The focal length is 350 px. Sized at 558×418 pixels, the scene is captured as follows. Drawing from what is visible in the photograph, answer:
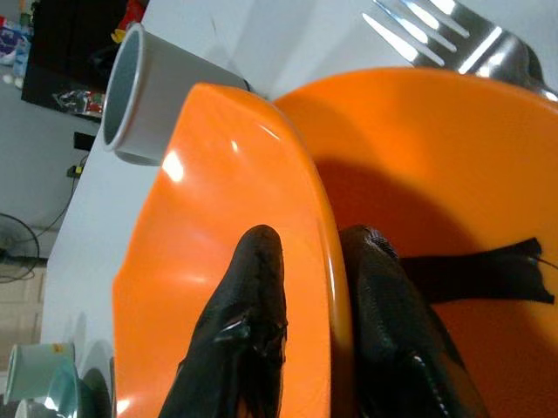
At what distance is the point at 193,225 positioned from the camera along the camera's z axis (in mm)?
193

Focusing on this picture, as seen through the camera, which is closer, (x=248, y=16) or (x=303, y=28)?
(x=303, y=28)

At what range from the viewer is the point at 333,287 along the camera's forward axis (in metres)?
0.07

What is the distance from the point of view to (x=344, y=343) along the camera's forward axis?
6.3 cm

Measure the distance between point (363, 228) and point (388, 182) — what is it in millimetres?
53

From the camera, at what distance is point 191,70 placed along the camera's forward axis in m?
0.24

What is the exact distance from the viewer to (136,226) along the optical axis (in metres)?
0.21

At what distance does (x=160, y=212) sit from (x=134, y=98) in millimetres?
73

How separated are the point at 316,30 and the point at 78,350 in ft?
1.95

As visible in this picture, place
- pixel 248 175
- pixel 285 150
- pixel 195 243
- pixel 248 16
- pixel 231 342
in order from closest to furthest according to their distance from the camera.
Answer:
1. pixel 231 342
2. pixel 285 150
3. pixel 248 175
4. pixel 195 243
5. pixel 248 16

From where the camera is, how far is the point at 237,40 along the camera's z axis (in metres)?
0.29

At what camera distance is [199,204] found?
0.18 meters

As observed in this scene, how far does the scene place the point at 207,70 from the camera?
0.834 ft

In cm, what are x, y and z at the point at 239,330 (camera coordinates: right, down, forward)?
(-0.7, 2.1, 6.1)

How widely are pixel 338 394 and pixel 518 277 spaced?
0.07 m

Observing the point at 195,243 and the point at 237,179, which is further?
the point at 195,243

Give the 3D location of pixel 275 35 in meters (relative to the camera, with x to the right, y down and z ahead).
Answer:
(-0.002, -0.121, 0.251)

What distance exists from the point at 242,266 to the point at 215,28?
1.036ft

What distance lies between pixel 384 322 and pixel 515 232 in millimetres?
66

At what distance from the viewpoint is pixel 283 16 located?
245mm

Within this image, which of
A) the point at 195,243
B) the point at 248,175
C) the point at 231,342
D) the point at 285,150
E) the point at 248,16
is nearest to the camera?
the point at 231,342

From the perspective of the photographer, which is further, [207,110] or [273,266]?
[207,110]

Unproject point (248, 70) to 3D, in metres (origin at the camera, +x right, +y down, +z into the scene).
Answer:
(-0.024, -0.106, 0.275)
